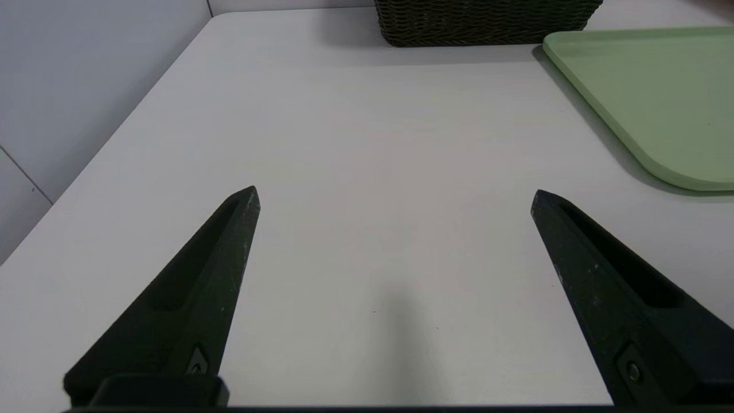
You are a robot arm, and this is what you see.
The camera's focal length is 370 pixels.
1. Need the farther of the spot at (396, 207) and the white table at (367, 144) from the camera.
The white table at (367, 144) is farther.
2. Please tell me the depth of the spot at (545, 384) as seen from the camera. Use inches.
The camera is 6.6 in from the spot at (545, 384).
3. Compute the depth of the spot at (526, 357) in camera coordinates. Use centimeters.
About 17.6 cm.
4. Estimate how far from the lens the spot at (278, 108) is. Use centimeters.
Somewhere near 35.2 cm.
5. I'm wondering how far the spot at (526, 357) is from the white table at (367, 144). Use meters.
0.194 m
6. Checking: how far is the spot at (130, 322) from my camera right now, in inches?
2.8 in or so.
